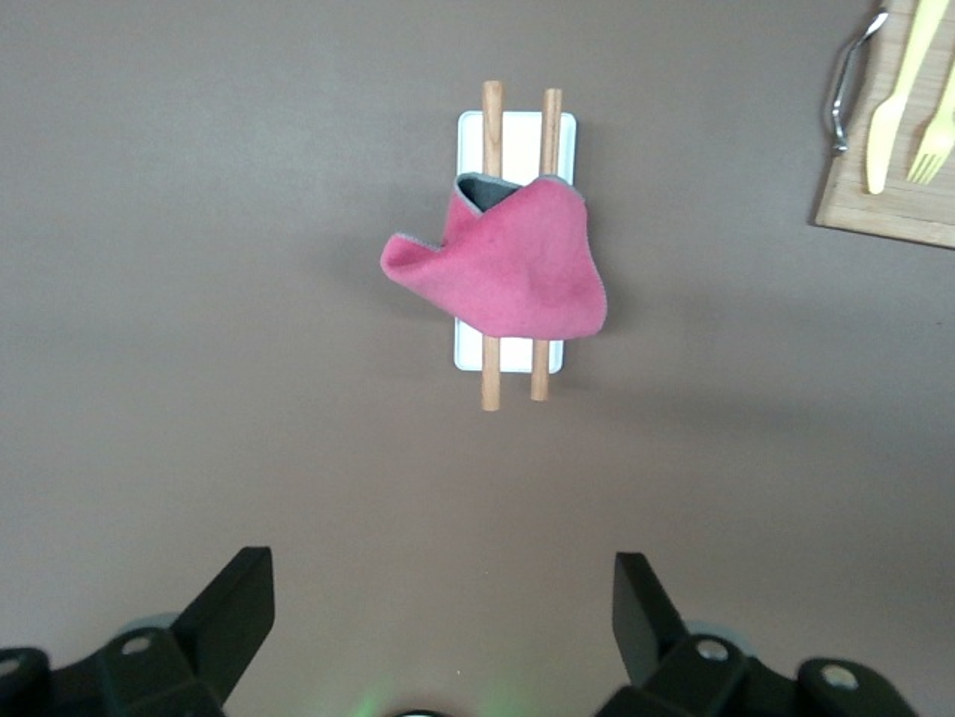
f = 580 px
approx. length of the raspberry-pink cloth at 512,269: 0.165 m
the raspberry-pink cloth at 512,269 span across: 0.114 m
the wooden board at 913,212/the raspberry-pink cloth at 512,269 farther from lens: the wooden board
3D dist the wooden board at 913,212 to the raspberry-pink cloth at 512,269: 0.386 m
